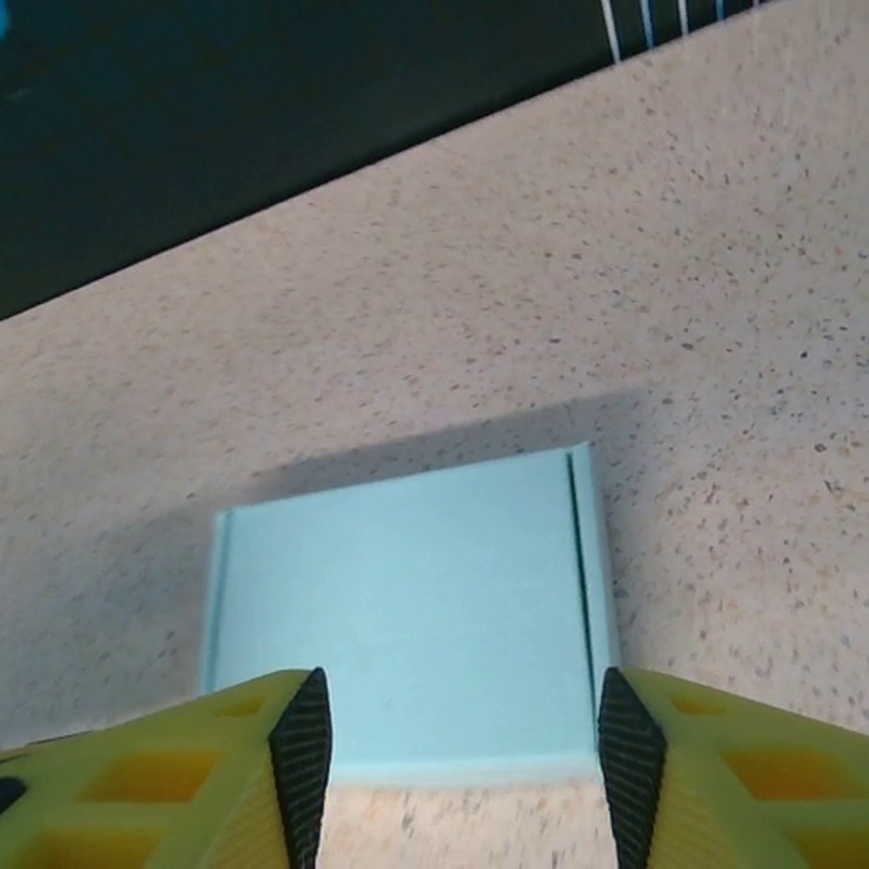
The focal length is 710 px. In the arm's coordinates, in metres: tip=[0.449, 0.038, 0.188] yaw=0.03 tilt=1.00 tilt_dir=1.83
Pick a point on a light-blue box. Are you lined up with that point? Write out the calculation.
Light-blue box: pixel (444, 592)
Going straight down, the gripper lands at: (640, 778)
Offset right in the picture ≈ -0.052 m
Offset up in the picture ≈ 0.058 m
Picture right, in the arm's axes = (cos(yaw), sin(yaw)) = (cos(0.03), sin(0.03)) = (1.000, 0.030)
Picture up, in the arm's axes = (-sin(yaw), cos(yaw)) = (-0.030, 1.000)
Move = offset right · picture right + offset up · picture up = -0.052 · (1.000, 0.030) + 0.058 · (-0.030, 1.000) = (-0.054, 0.056) m
Goal = tip + move = (0.449, 0.038) + (-0.054, 0.056) = (0.395, 0.094) m
Distance to move = √((-0.054)² + 0.056²) = 0.078 m
Lined up (within 0.02 m)? 0.078 ≥ 0.02, so no
